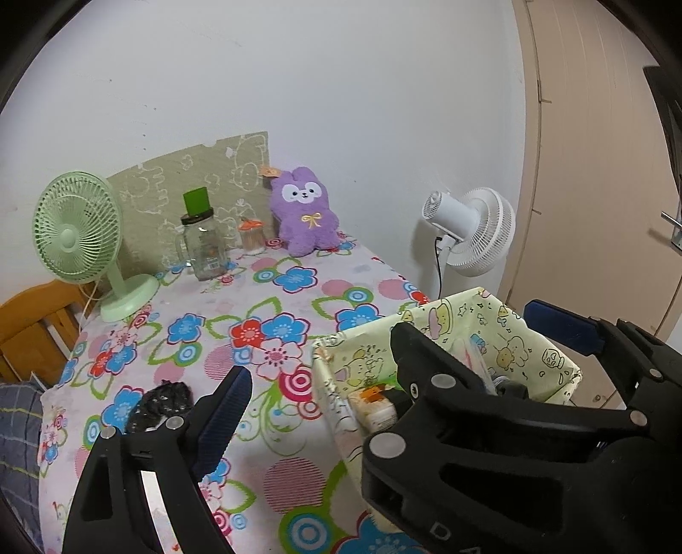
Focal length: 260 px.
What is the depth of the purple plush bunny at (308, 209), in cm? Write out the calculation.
Real span ≈ 11.6 cm
Opposite edges: (278, 219), (328, 203)
Span in the image = √((328 - 278)² + (219 - 203)²) = 52 px
Distance from the camera = focal length × real span / span in the image = 260 × 11.6 / 52 = 58.0 cm
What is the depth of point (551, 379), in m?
0.178
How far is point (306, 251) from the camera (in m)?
0.555
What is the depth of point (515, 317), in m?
0.219
